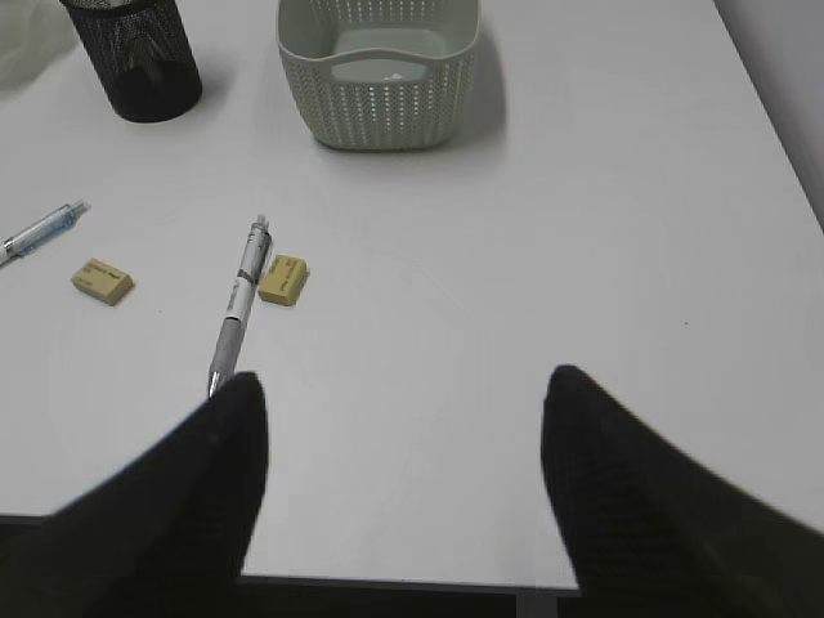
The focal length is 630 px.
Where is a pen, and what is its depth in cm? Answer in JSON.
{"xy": [259, 243], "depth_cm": 43.1}
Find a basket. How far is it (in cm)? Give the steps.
Location: (367, 83)
Edges: (287, 75), (473, 75)
Size in pixels = 473 - 287 = 186 px
Actual size ≈ 13.1 cm
Distance from the camera = focal length * actual size / size in pixels = 630 * 13.1 / 186 = 44.4 cm
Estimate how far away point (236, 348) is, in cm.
38.6
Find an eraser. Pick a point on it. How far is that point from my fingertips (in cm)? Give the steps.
Where the fingertips would meet: pixel (408, 418), depth ≈ 12.1 cm
Eraser: pixel (98, 280), depth ≈ 40.9 cm
Forward = object depth - fingertip depth = 40.9 - 12.1 = 28.8 cm
Right of the fingertips ≈ -20.2 cm
Down from the fingertips ≈ -2.9 cm
Straight-line distance = sqrt(forward^2 + right^2 + down^2) = sqrt(28.8^2 + (-20.2)^2 + (-2.9)^2) = 35.3 cm
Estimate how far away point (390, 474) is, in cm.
33.9
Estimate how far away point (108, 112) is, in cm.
53.0
